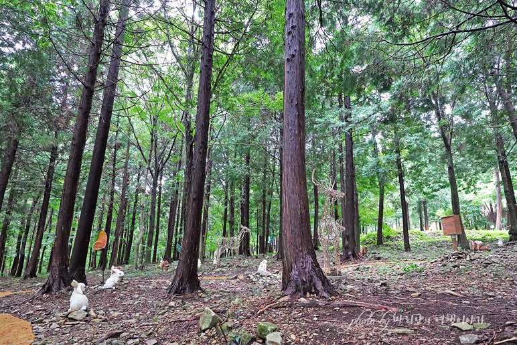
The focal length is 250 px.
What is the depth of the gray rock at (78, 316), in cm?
430.5
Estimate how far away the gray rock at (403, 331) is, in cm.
276.0
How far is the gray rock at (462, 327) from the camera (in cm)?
274.3
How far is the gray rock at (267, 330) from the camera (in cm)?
287.8
